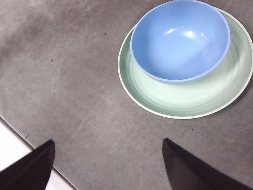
To line the gripper up with the plate located at (197, 96), it needs to move 13.7 centimeters right.
The gripper is lined up with the bowl located at (180, 39) once it moves 12.5 centimeters right and 3.1 centimeters up.
Looking down the gripper's axis, the fingertips are behind the plate located at (197, 96) by 19.8 centimeters.
